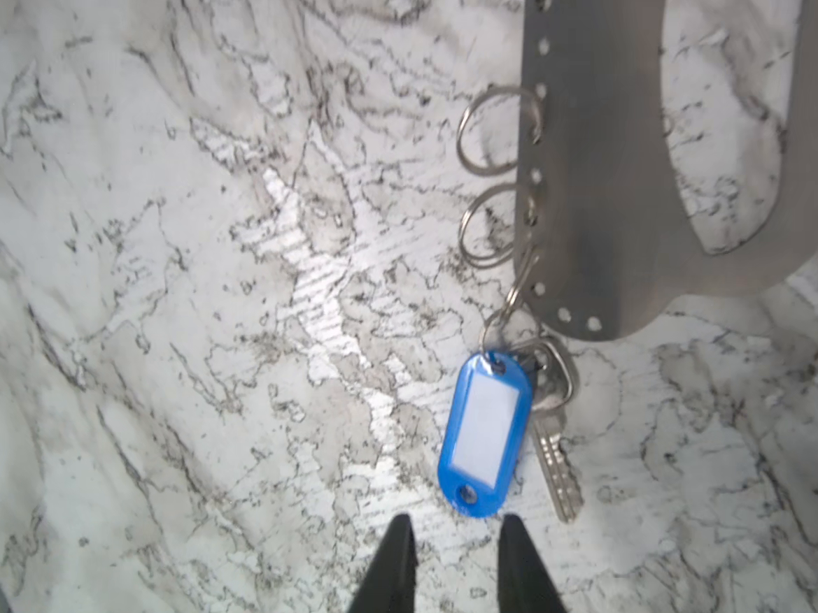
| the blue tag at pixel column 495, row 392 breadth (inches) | 0.8 |
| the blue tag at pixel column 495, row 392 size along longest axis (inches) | 1.9 |
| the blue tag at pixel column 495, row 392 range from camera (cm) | 13.2 |
